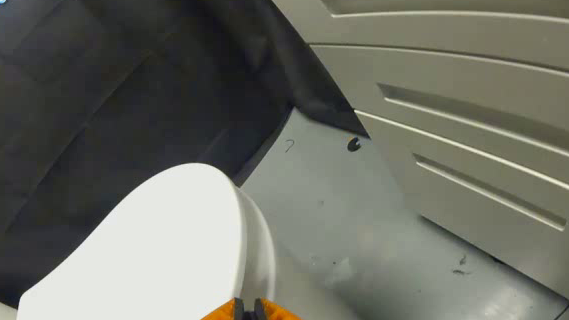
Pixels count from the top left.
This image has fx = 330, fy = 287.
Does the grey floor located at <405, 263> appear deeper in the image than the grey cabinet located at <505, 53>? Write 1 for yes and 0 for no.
1
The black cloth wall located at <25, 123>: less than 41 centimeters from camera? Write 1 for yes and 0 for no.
0
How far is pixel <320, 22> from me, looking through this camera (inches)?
11.3 inches
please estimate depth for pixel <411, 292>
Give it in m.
0.532 meters
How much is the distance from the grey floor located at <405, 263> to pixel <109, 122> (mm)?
941 millimeters
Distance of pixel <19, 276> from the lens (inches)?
29.5 inches
